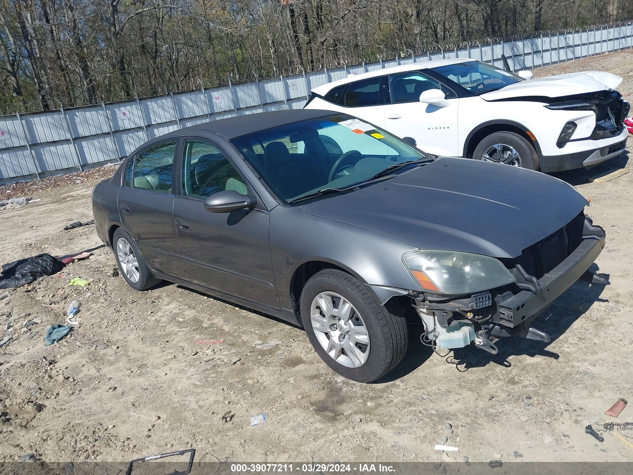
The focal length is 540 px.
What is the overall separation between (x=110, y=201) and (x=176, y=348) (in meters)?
1.99

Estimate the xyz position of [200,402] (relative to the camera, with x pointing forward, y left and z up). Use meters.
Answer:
(3.63, 0.79, -1.12)

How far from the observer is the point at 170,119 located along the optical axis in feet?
62.7

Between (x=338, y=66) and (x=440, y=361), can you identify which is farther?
(x=338, y=66)

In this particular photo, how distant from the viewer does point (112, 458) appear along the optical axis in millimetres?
3189

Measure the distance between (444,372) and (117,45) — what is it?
73.7 ft

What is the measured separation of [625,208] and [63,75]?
20577 millimetres

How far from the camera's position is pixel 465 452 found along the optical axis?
9.12 feet

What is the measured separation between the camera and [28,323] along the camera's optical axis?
17.7 ft

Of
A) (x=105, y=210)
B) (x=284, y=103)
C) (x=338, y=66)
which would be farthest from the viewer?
(x=338, y=66)

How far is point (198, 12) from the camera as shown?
25.8 meters

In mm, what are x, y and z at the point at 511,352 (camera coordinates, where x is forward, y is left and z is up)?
(3604, -1309, -776)

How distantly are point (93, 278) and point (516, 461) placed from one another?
5.31 meters

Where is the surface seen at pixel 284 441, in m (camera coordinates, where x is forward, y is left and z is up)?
(3.10, 0.18, -1.18)

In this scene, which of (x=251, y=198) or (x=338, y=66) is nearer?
(x=251, y=198)

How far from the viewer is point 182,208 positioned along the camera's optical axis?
4.48m

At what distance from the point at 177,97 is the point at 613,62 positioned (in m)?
20.7

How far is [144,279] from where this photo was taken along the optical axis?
5.55m

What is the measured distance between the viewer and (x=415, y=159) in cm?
453

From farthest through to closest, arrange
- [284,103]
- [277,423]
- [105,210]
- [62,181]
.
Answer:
[284,103], [62,181], [105,210], [277,423]

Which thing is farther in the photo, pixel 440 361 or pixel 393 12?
pixel 393 12

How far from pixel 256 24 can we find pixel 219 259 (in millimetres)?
24623

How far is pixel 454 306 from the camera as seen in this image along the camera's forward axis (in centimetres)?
298
